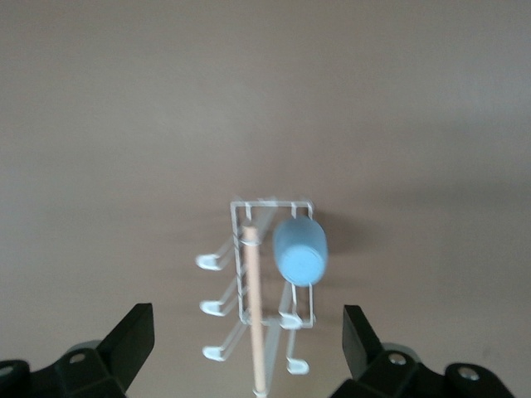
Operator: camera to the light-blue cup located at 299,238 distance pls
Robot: Depth: 403 millimeters.
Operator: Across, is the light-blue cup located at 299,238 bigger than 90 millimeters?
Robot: no
